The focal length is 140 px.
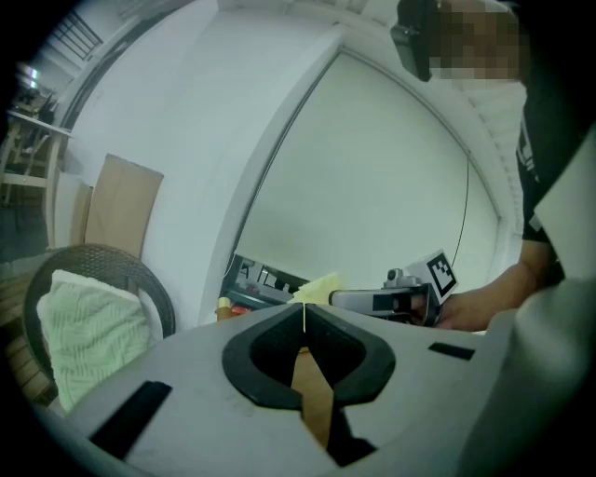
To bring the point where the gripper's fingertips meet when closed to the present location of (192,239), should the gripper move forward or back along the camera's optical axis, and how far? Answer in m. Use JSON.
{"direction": "forward", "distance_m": 0.337}

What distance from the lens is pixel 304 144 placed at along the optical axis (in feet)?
2.175

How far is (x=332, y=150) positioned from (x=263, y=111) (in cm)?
40.7

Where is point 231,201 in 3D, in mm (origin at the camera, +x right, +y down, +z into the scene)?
(-242, -120, 459)

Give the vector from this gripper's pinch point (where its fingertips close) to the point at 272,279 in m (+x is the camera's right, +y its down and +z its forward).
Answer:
(-0.357, 0.492, 1.595)

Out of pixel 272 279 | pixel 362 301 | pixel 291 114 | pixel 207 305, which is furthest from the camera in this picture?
pixel 272 279

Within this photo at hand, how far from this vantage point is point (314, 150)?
2.202ft

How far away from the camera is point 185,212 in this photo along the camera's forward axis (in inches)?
17.23

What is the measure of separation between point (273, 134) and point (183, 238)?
57.4 centimetres

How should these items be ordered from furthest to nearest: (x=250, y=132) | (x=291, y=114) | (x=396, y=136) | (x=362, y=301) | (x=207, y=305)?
1. (x=396, y=136)
2. (x=291, y=114)
3. (x=207, y=305)
4. (x=250, y=132)
5. (x=362, y=301)

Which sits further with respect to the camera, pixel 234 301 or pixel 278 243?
pixel 234 301

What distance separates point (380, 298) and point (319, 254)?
1.881ft

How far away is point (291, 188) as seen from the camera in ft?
2.216

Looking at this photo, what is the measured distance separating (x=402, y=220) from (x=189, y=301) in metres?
1.201

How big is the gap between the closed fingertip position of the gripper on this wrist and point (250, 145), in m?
0.535

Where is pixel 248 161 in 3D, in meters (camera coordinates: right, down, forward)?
(-0.184, -0.262, 0.447)

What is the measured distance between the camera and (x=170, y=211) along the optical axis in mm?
431

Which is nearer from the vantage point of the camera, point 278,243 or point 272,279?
point 278,243

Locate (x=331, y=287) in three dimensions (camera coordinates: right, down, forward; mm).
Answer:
(42, 69, 179)

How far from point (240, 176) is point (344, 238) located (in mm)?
568

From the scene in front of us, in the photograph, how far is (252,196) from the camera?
2.124 ft

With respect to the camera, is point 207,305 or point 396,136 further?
point 396,136

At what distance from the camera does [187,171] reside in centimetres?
42.4

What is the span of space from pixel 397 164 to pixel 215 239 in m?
1.066

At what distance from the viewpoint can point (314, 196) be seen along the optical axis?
0.692 metres

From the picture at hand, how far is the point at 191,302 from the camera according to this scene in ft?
1.516

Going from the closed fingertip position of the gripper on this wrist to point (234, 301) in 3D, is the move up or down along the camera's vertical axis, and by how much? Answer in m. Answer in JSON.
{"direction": "down", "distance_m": 0.347}
